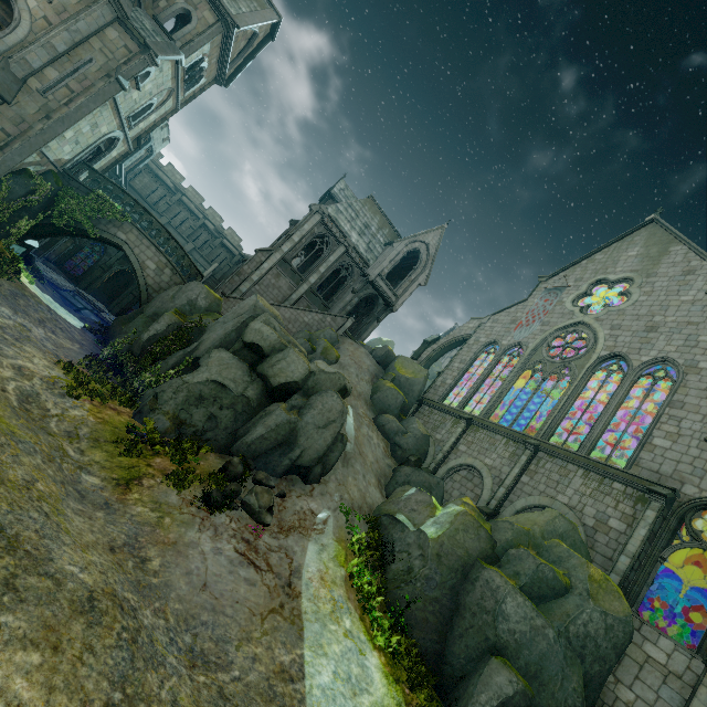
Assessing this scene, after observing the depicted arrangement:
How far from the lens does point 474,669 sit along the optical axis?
10719 mm

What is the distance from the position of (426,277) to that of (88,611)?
32808 mm

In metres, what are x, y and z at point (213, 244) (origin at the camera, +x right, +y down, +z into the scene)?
(-17.18, -13.38, 43.47)

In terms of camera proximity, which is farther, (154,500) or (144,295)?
(144,295)

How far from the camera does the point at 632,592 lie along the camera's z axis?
42.4ft

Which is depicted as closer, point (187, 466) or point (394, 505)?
point (187, 466)

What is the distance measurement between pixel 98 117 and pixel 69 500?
20532mm

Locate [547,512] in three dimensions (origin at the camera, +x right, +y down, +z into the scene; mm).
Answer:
(8235, 6734, 15016)

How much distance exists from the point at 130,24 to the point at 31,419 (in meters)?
20.4

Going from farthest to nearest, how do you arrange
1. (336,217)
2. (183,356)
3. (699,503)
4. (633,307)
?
(336,217) → (633,307) → (183,356) → (699,503)

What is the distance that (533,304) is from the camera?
28.2 m

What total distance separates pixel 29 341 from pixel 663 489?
25794 mm

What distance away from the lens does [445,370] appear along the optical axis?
29578 mm

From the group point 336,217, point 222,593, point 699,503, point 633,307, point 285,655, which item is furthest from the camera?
point 336,217

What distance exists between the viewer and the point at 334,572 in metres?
11.8

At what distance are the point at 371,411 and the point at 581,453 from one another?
1192cm

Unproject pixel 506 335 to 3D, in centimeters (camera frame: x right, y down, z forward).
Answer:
(1199, -143, 2770)

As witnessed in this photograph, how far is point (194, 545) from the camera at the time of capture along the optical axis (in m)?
9.66

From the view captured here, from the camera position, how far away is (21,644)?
4445 mm

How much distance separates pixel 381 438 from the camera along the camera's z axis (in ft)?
72.2

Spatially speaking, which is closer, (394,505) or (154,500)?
(154,500)

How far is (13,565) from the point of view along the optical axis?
5230 millimetres

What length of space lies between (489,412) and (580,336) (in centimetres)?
761
